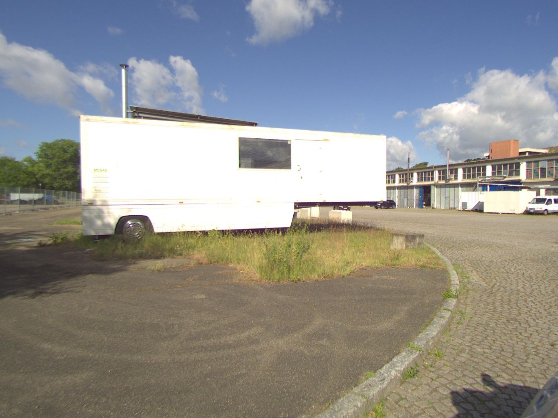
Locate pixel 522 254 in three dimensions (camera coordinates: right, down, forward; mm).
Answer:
(6993, 1261, 9820)

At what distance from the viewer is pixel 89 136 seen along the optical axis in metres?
9.86

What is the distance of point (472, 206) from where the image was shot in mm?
48561

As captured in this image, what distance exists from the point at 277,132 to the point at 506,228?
15463 millimetres

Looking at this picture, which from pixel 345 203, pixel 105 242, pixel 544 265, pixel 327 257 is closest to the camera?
pixel 327 257

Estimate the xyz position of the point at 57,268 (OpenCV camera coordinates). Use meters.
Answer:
(-4.52, 1.17, 7.17)

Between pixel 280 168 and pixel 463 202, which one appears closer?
pixel 280 168

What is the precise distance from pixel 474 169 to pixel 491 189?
4.18m

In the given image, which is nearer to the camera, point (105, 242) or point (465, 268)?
point (465, 268)

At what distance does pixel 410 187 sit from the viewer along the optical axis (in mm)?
66025

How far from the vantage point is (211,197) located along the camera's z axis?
11525mm

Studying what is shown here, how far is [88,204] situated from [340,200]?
8096mm

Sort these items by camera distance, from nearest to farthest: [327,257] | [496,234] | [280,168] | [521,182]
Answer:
[327,257]
[280,168]
[496,234]
[521,182]

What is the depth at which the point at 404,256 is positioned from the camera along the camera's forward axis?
324 inches

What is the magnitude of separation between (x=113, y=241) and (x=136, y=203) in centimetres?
121

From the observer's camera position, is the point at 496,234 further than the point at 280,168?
Yes

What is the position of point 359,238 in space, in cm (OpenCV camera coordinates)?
(279, 97, 1192)

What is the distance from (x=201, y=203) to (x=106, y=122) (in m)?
3.50

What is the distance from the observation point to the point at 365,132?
42.1 ft

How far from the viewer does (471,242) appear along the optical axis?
12739 mm

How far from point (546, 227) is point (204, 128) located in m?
19.2

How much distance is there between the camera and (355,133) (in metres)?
12.7

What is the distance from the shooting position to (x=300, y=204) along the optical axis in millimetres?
13017
